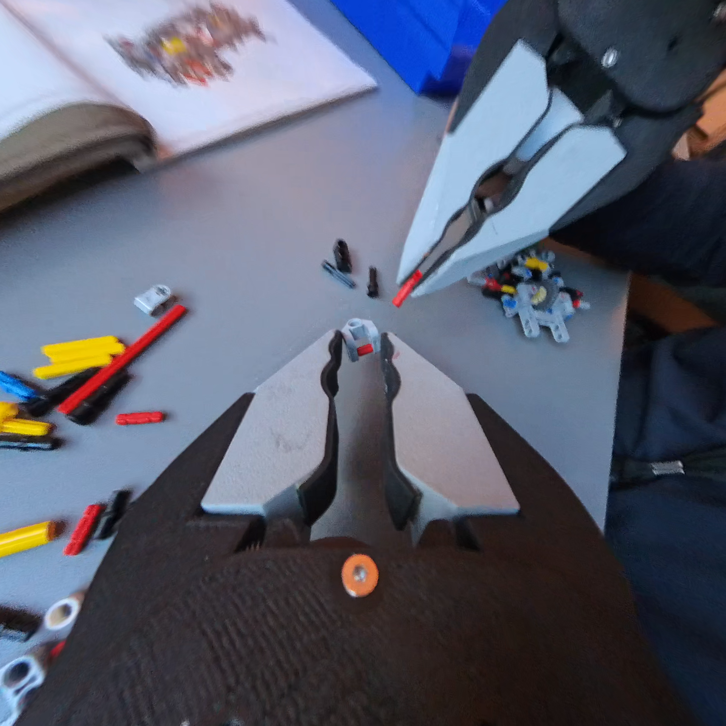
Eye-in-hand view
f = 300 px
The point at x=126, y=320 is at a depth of 0.141 m.
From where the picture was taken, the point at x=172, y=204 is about 0.174 m away.
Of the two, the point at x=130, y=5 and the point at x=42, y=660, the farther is the point at x=130, y=5.
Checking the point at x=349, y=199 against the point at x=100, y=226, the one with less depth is the point at x=100, y=226.
